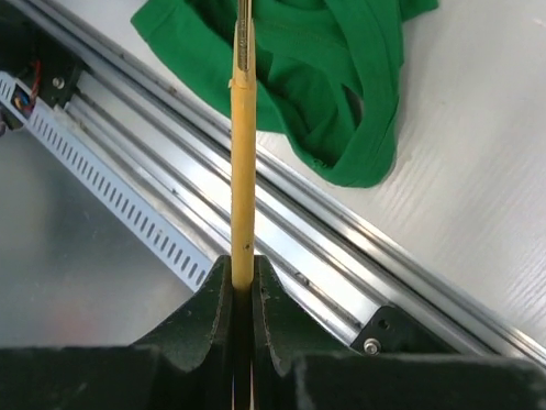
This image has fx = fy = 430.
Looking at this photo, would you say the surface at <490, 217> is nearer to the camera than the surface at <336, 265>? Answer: Yes
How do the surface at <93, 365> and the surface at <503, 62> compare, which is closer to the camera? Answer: surface at <93, 365>
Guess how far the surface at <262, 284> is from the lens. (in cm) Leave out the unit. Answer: 11.0
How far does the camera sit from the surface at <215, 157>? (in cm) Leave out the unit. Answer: 40.6
